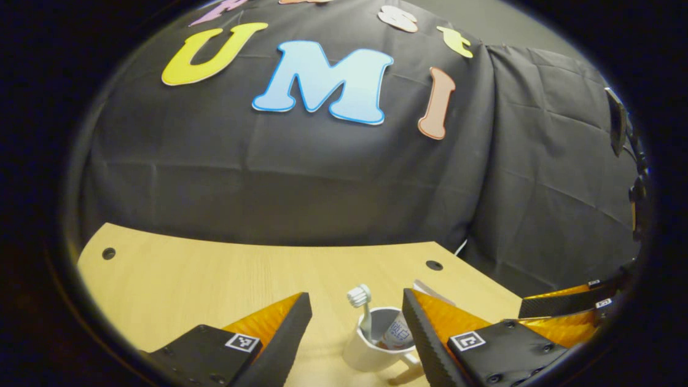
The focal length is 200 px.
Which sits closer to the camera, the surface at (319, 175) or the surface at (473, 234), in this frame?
The surface at (319, 175)
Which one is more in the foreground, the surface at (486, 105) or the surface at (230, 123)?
The surface at (230, 123)
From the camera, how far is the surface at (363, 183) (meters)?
Approx. 0.652 m
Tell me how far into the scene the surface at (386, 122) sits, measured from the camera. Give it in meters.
Approx. 0.624 m
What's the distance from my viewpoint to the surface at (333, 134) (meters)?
Approx. 0.596 m
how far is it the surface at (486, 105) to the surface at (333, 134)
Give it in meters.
Approx. 0.801 m
